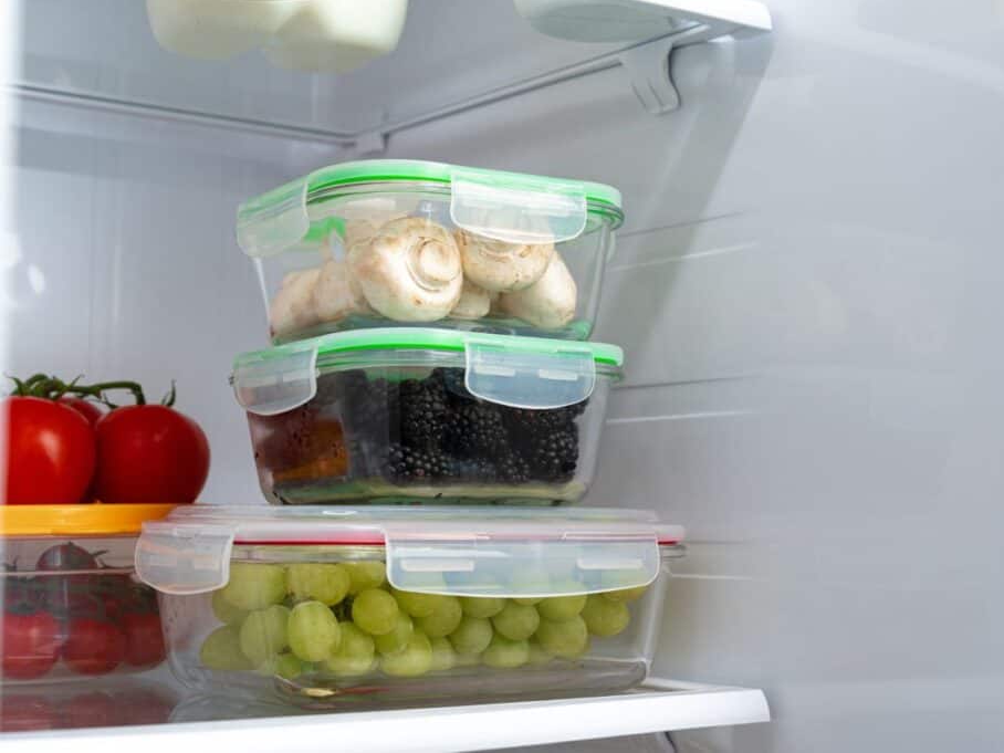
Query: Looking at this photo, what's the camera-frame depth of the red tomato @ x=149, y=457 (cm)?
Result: 109.8 cm
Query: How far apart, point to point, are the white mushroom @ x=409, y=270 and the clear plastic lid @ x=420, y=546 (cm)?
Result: 11.8 cm
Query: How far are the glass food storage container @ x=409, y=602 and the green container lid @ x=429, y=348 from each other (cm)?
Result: 10.7 cm
